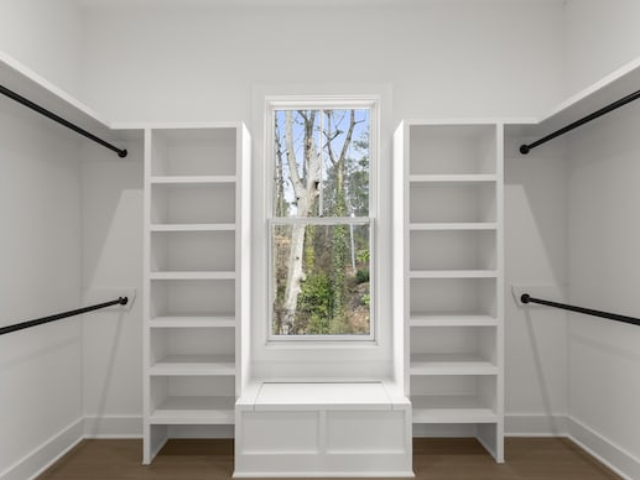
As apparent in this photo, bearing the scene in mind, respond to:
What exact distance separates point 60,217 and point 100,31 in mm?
1281

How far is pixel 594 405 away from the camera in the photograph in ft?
9.56

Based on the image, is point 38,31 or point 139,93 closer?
point 38,31

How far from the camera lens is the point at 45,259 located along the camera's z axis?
2673mm

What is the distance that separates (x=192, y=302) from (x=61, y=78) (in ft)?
5.17

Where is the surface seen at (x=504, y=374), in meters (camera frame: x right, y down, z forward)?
(1.16, 0.85, 3.08)

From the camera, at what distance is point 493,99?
3.18 metres

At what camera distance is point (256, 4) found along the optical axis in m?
3.11

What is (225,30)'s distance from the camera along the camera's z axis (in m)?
3.16

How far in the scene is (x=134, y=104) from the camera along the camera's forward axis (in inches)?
124

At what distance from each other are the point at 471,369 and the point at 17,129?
2.75 metres

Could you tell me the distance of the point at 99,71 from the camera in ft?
10.3

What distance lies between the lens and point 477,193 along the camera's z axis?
10.3ft

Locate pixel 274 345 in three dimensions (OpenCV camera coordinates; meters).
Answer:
(-0.30, 0.69, 3.13)

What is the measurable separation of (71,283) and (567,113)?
306 centimetres

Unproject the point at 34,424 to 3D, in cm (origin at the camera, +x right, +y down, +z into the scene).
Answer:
(-154, 100, 255)

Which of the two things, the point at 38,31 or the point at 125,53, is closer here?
the point at 38,31

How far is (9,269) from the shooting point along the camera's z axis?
7.67 ft

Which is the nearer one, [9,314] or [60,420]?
[9,314]

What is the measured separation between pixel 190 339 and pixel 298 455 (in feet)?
3.38

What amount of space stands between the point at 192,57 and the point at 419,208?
1.78 metres
